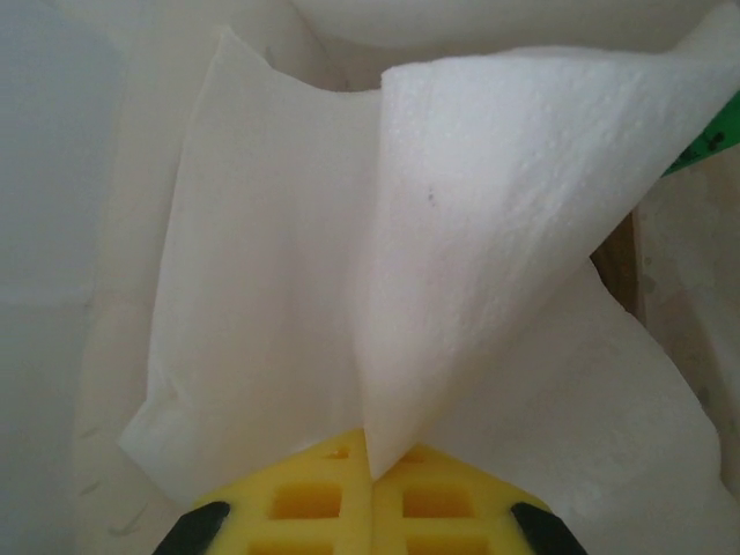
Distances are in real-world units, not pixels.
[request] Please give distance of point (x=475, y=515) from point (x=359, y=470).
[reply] 0.02 meters.
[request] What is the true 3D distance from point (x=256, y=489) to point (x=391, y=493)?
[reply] 0.02 meters.
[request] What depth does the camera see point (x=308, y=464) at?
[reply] 0.08 meters.
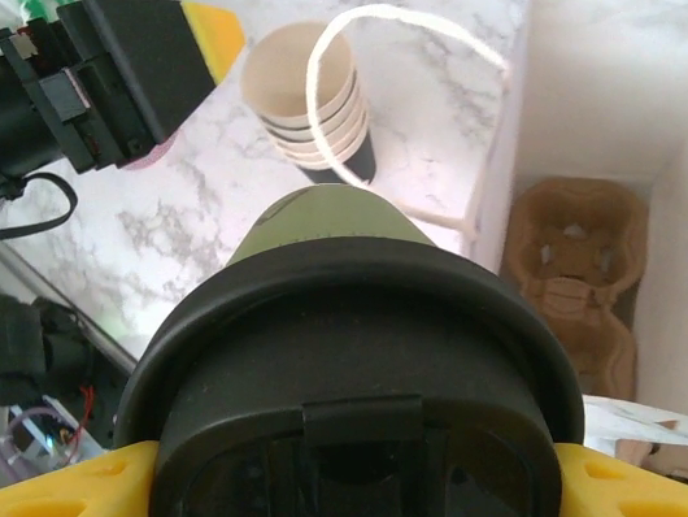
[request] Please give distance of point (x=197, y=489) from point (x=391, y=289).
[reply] 0.04 meters.
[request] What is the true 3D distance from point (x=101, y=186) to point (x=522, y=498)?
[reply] 0.65 meters.
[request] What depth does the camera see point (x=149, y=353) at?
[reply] 0.08 meters.
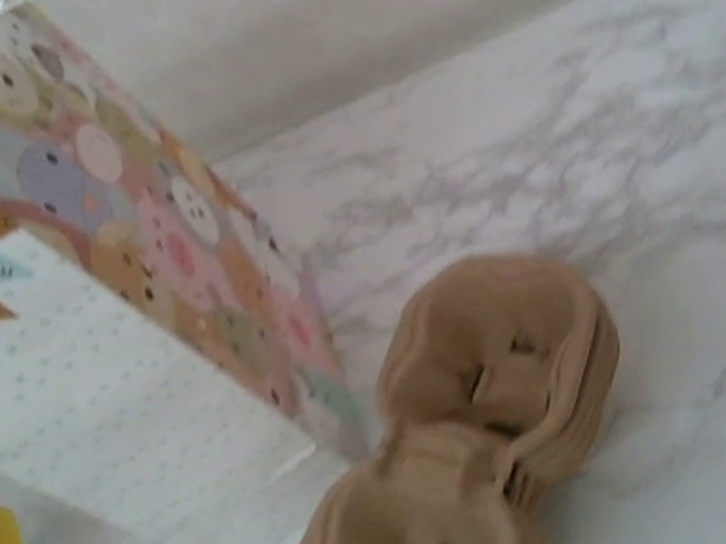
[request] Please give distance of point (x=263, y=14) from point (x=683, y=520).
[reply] 0.50 meters.
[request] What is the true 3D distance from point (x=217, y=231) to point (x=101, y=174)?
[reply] 0.10 meters.
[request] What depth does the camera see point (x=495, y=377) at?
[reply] 0.39 meters.
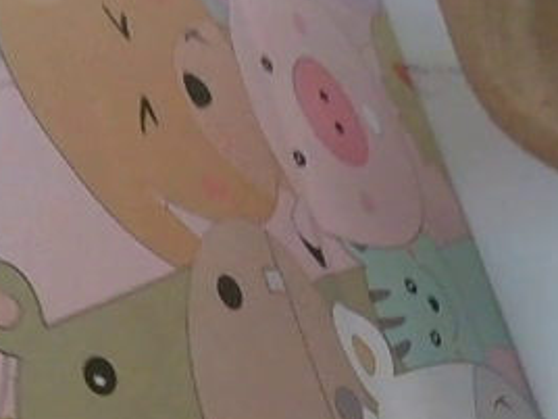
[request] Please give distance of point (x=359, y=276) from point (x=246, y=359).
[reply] 0.04 meters.
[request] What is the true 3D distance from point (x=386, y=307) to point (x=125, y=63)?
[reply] 0.07 meters.
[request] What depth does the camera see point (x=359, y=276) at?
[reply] 0.16 meters.
